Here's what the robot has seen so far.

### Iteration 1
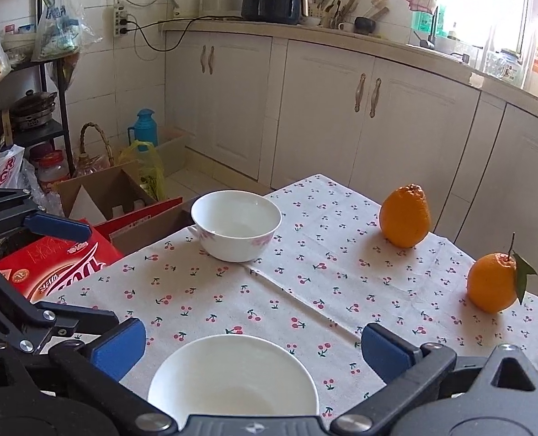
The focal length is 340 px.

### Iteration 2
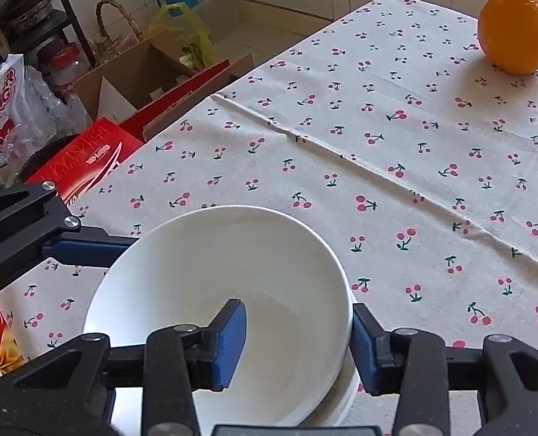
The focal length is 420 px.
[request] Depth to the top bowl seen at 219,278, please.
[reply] Approximately 0.184 metres.
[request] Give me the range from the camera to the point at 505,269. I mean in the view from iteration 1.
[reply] 0.358 metres from the camera.
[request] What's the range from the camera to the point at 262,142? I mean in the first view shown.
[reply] 1.504 metres.
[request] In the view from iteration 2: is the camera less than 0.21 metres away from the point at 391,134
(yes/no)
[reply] No
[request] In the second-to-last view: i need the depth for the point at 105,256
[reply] That's 0.598 metres.
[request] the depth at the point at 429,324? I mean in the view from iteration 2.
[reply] 0.238 metres, roughly.
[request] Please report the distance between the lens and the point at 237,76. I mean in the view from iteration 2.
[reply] Looks like 0.849 metres.
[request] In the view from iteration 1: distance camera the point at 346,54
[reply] The camera is 1.088 metres from the point at 346,54.
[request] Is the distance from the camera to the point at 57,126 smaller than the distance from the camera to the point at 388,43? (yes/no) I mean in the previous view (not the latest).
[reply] No
